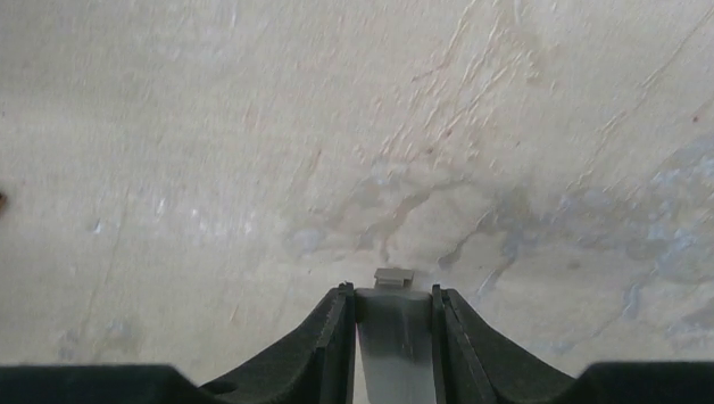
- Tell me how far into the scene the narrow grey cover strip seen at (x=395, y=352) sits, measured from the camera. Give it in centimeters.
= 15.3
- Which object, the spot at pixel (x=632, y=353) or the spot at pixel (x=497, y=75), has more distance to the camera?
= spot at pixel (x=632, y=353)
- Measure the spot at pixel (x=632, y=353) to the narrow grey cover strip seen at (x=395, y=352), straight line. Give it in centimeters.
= 11.3
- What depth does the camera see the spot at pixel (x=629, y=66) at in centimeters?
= 16.5
